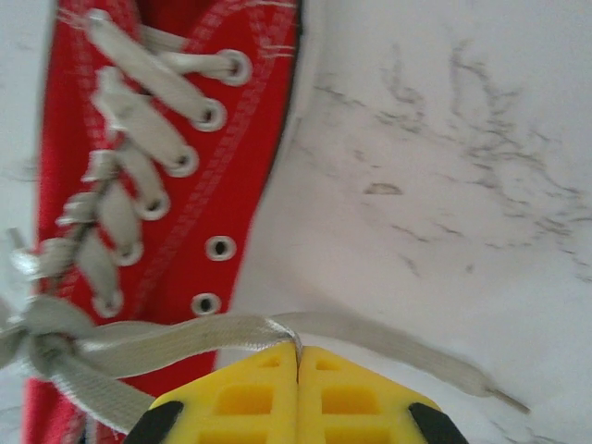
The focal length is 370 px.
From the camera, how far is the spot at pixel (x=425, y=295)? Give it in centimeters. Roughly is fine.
It's about 15 cm away.

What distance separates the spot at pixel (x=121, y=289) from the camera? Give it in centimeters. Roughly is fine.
Roughly 11 cm.

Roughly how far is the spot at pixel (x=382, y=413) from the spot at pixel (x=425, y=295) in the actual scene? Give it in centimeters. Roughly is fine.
Roughly 10 cm.

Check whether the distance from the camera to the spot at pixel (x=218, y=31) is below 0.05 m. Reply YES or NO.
NO

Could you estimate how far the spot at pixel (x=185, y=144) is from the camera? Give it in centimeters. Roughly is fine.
Roughly 11 cm.

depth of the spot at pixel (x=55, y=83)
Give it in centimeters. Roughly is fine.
Approximately 12 cm.

